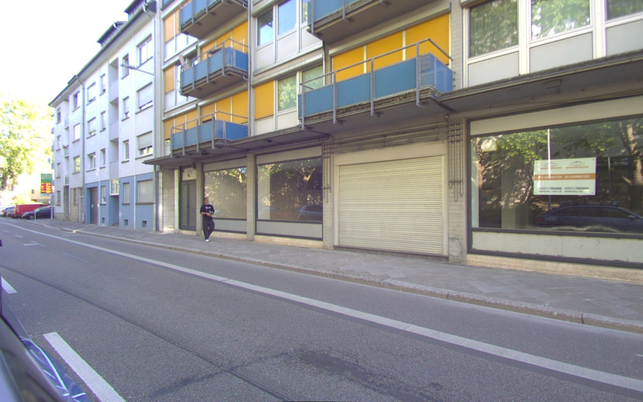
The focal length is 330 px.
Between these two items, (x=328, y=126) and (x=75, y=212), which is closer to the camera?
(x=328, y=126)

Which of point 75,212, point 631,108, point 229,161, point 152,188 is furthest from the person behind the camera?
point 75,212

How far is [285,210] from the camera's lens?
64.8ft

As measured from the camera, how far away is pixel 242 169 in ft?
46.5

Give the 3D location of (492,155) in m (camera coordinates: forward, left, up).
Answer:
(12.12, -6.39, 1.57)

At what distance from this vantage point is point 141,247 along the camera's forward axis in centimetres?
1377

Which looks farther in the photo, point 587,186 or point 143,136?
point 143,136

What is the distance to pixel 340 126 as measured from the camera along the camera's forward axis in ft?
30.9

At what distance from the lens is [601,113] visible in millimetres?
6269

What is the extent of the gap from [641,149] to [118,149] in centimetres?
2894

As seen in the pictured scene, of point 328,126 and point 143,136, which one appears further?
point 143,136

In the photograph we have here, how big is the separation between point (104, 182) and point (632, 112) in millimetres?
29024

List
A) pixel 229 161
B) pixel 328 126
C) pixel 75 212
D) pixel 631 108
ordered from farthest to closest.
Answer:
pixel 75 212 > pixel 229 161 > pixel 328 126 > pixel 631 108

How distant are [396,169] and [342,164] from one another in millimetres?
1830

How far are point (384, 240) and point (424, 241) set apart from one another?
45.2 inches

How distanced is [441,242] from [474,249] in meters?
0.76

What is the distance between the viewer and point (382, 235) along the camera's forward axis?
9.33 metres

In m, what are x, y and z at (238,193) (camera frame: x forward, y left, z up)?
(17.36, 4.04, 0.34)

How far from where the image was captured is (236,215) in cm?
1720

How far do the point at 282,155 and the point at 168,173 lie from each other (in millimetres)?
9614

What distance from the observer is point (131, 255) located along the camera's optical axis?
1114 centimetres

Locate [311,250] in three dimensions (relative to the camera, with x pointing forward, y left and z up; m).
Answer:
(10.64, 0.15, -1.57)

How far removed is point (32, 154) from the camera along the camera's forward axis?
73.2 meters
